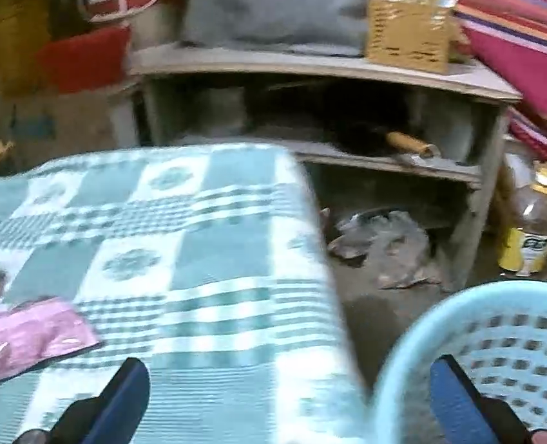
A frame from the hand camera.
Say the depth of pixel (346, 188).
1: 1021 mm
2: 483 mm
1
If you stretched a string from pixel (373, 356) straight to pixel (218, 161), how long would it be?
1: 361 mm
2: 961 mm
3: 1568 mm
4: 589 mm
4
From where this photo was taken, how far away is pixel (373, 356)?
1: 827 mm
2: 1772 mm
3: 3797 mm
1
